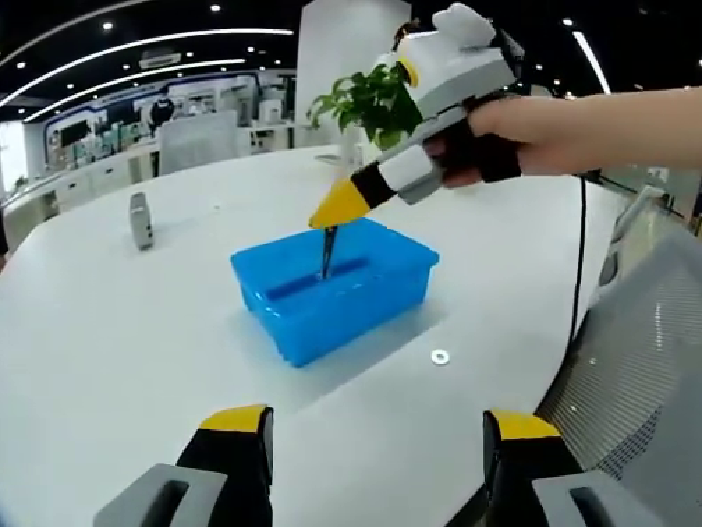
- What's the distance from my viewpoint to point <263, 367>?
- 8.7 inches.
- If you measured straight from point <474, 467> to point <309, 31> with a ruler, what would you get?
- 136.7 inches.
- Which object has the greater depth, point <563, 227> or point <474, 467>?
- Point <563, 227>.
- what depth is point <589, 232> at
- 20.1 inches.
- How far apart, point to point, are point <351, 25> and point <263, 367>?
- 118.4 inches.
